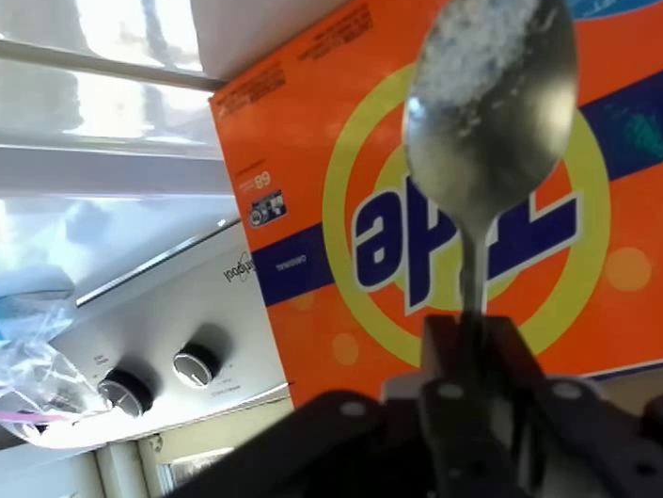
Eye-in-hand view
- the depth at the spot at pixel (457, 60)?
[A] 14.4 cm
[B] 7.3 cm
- [A] 14.4 cm
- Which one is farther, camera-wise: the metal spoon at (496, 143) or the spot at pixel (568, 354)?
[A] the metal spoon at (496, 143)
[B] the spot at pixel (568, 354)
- [B] the spot at pixel (568, 354)
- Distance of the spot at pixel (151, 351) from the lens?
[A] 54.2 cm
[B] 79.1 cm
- [B] 79.1 cm
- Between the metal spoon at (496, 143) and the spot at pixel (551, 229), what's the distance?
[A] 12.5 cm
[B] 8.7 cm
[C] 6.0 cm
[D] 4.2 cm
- [A] 12.5 cm
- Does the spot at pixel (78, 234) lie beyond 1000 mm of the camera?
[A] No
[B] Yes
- [A] No
